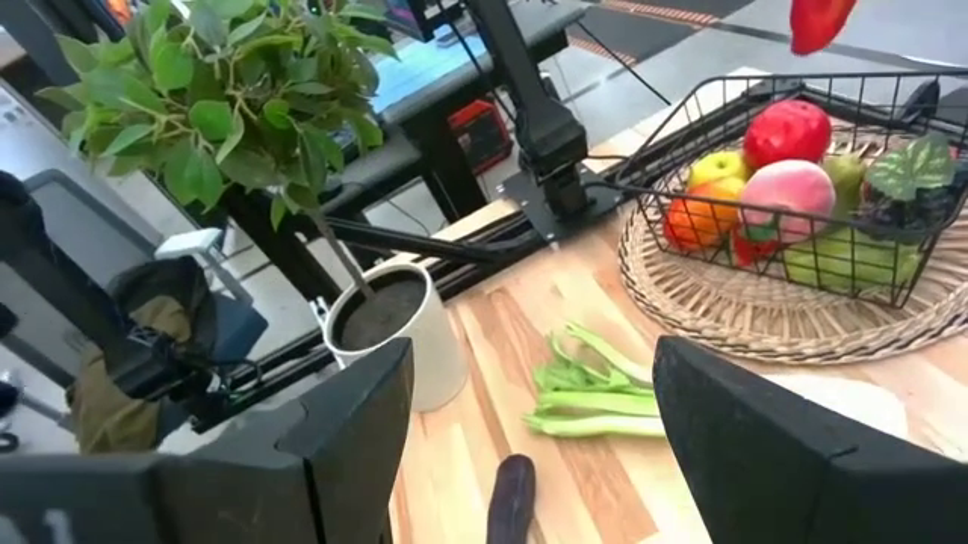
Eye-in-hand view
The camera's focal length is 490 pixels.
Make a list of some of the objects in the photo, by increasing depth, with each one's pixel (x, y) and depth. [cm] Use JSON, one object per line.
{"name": "green potted plant", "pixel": [247, 94], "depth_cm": 33.6}
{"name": "black wire basket", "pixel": [870, 247], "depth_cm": 41.7}
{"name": "purple eggplant", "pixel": [511, 503], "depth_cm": 42.5}
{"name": "pink peach", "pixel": [799, 186], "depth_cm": 42.9}
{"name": "green pear", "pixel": [846, 173], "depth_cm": 45.3}
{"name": "green celery", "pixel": [610, 402], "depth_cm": 46.3}
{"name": "green celery", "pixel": [590, 425], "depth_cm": 46.5}
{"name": "green celery", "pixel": [617, 360], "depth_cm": 49.2}
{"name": "red fruit", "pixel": [787, 129], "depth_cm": 50.9}
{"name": "round wicker placemat", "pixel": [729, 312], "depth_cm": 51.5}
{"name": "red fruit", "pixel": [746, 251], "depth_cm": 51.6}
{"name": "yellow apple", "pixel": [719, 165], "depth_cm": 54.1}
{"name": "red fruit", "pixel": [690, 224], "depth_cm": 54.6}
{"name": "white plant pot", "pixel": [440, 366], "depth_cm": 54.9}

